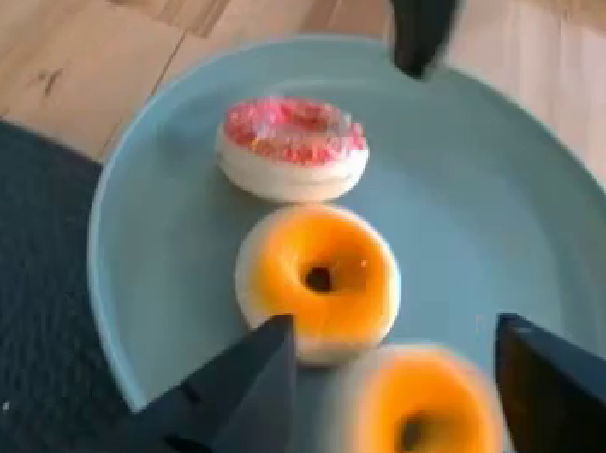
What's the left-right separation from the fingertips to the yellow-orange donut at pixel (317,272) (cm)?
1.9 cm to the left.
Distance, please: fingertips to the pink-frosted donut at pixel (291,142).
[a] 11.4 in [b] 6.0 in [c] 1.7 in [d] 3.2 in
[d]
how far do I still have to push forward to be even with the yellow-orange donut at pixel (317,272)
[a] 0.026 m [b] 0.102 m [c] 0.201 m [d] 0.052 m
[d]
